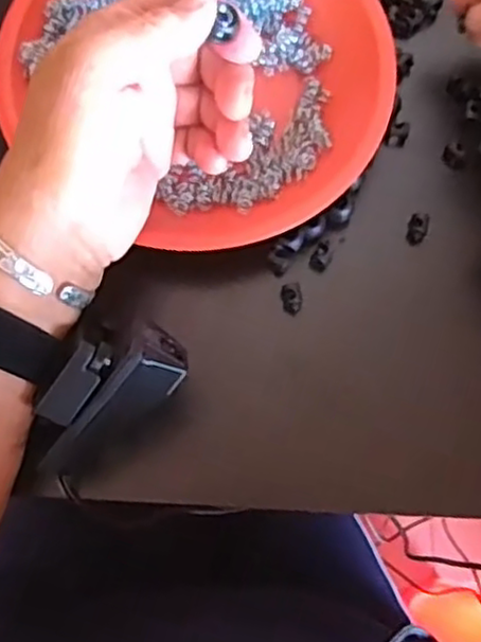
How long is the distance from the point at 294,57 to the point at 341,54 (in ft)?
0.083

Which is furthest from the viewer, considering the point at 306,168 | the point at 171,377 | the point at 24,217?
the point at 306,168

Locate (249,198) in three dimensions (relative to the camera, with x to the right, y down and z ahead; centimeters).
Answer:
(0.4, -6.0, 35.4)

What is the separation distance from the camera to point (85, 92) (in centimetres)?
24.9

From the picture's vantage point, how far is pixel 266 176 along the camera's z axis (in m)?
0.362

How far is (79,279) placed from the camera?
280 millimetres

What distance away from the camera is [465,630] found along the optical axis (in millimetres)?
910

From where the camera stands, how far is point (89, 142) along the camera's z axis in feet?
0.848

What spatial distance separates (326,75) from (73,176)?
18.0cm

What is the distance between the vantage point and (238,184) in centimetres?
36.3

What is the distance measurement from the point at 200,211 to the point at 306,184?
5.3cm

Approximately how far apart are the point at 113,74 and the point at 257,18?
0.526 feet

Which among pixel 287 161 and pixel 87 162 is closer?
pixel 87 162

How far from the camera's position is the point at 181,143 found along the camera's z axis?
32.6cm

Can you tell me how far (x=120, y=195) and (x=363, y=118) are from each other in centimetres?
14.3

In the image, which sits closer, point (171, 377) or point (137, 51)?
point (137, 51)

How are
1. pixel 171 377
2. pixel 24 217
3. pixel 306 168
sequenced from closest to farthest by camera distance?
pixel 24 217
pixel 171 377
pixel 306 168

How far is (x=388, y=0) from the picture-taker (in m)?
0.396

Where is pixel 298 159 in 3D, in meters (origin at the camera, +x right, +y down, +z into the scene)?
(0.028, -0.081, 0.363)

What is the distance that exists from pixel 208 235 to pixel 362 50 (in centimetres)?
12.9

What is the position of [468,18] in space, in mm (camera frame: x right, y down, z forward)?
(112, -148, 359)

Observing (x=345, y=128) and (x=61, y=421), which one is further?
(x=345, y=128)

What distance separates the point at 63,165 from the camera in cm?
25.5
